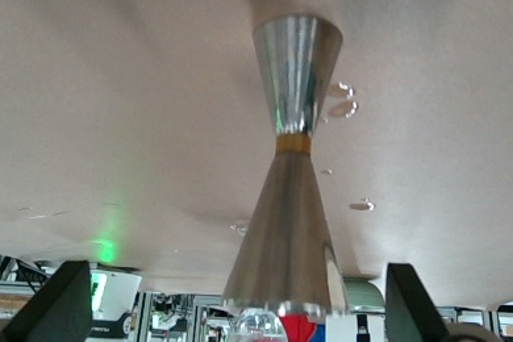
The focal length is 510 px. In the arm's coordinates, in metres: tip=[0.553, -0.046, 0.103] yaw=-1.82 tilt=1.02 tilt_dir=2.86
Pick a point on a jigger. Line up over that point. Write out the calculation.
Jigger: pixel (292, 162)
Going straight down, the gripper lands at: (253, 12)
Error right in the image ~ 0.018 m
Error up in the image ~ -0.015 m
Image right, in the arm's axes = (cos(yaw), sin(yaw)) = (cos(-1.82), sin(-1.82)) = (-0.247, -0.969)
Image up, in the arm's axes = (-sin(yaw), cos(yaw)) = (0.969, -0.247)
Move = error right * image right + error up * image up = 0.018 * (-0.247, -0.969) + (-0.015) * (0.969, -0.247) = (-0.019, -0.014) m
Target = tip + move = (0.553, -0.046) + (-0.019, -0.014) = (0.534, -0.060) m
Distance to move = sqrt((-0.019)**2 + (-0.014)**2) = 0.024 m
Lined up to begin with (within 0.02 m)? 0.024 >= 0.02, so no
